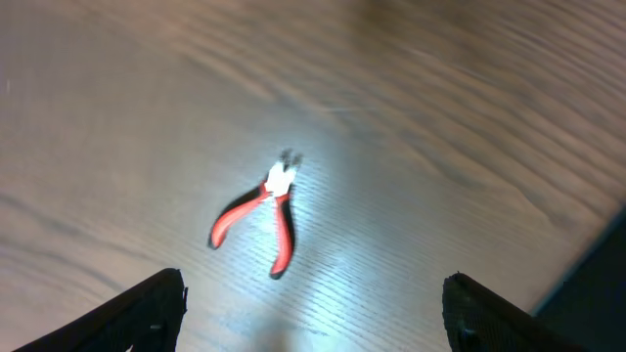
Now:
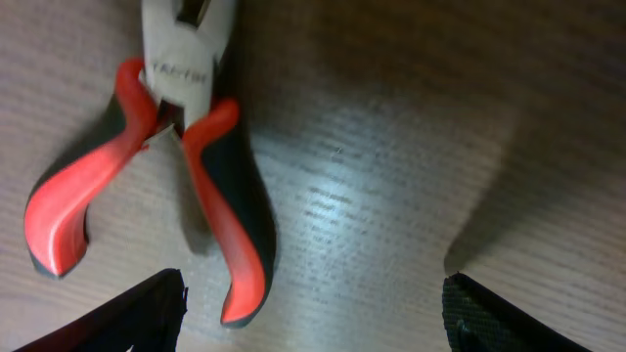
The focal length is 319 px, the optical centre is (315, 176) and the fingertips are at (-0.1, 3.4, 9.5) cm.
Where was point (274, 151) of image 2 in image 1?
[299, 206]
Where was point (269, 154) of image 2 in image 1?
[298, 207]
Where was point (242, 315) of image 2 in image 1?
[278, 270]
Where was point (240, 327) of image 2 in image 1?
[277, 278]
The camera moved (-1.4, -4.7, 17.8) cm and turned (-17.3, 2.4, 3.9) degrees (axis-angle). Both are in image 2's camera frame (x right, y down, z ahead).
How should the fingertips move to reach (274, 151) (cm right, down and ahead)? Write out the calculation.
Same point in image 1: (299, 206)
Lens distortion: small
Corrected for the turn = (299, 206) rotated by (17.3, -2.4, -3.9) degrees = (284, 110)
Shift in y = 110 - 151 = -41 px
Pixels from centre = 110 - 176 = -66 px
Depth = (focal length * move down - pixels from centre * move ahead) / shift = (319 * (-4.7) - (-66) * 17.8) / (-41) = (-1499.3 - (-1174.8)) / (-41) = -324.5 / (-41) = 7.9 cm
Right of the camera = (x - centre x) * depth / focal length = (274 - 315) * 7.9 / 319 = -1.0 cm
Down from the camera = (y - centre y) * depth / focal length = (151 - 176) * 7.9 / 319 = -0.6 cm
From the fingertips = (right, down, depth) - fingertips = (-1.0, -0.6, 7.9) - (-0.1, 3.4, 9.5) = (-0.9, -4.0, -1.6) cm
Would closing now pinch that exact spot? no
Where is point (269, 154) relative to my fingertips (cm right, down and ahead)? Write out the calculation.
Same point in image 1: (298, 207)
Lens distortion: small
Corrected for the turn = (298, 207) rotated by (17.3, -2.4, -3.9) degrees = (283, 111)
Shift in y = 111 - 154 = -43 px
Pixels from centre = 111 - 176 = -65 px
Depth = (focal length * move down - pixels from centre * move ahead) / shift = (319 * (-4.7) - (-65) * 17.8) / (-43) = (-1499.3 - (-1157)) / (-43) = -342.3 / (-43) = 8.0 cm
Right of the camera = (x - centre x) * depth / focal length = (269 - 315) * 8.0 / 319 = -1.2 cm
Down from the camera = (y - centre y) * depth / focal length = (154 - 176) * 8.0 / 319 = -0.6 cm
From the fingertips = (right, down, depth) - fingertips = (-1.2, -0.6, 8.0) - (-0.1, 3.4, 9.5) = (-1.1, -4.0, -1.5) cm
Would closing now pinch that exact spot? no
